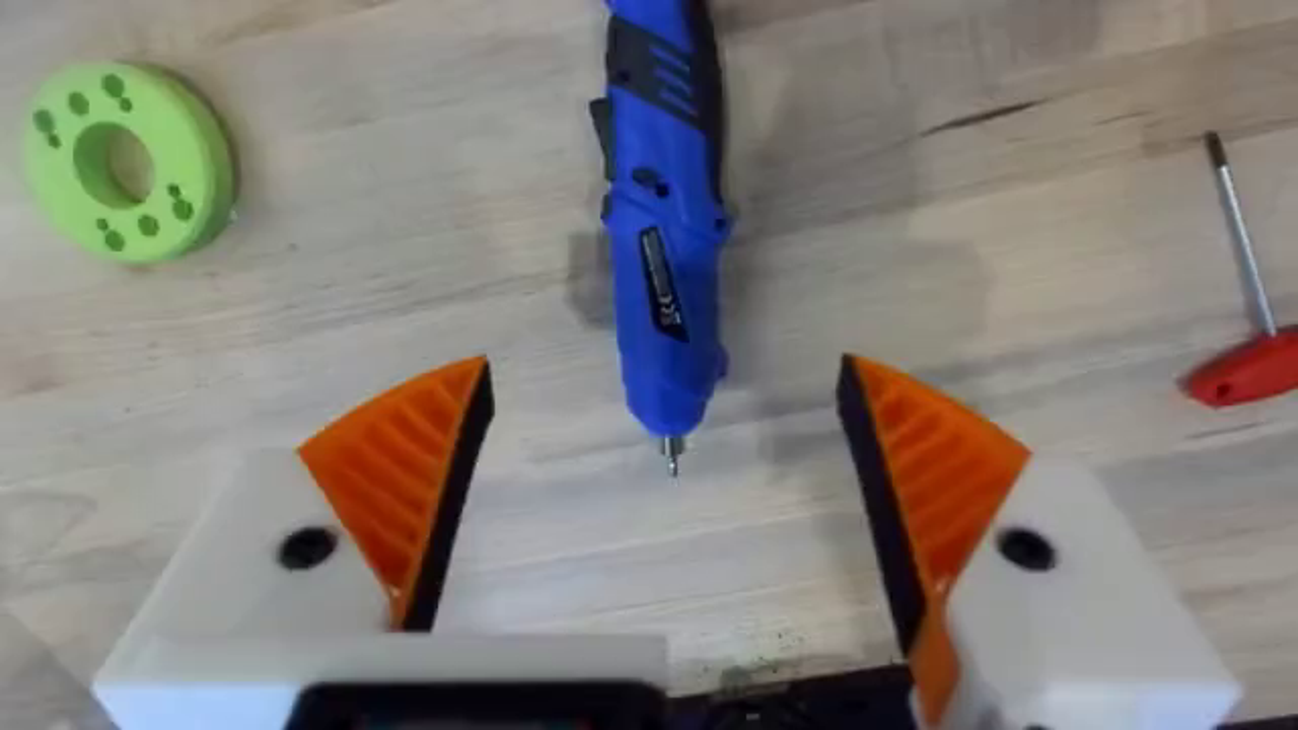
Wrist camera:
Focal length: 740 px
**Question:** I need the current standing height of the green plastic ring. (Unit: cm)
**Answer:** ~2.2 centimeters

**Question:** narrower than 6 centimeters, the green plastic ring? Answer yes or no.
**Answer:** no

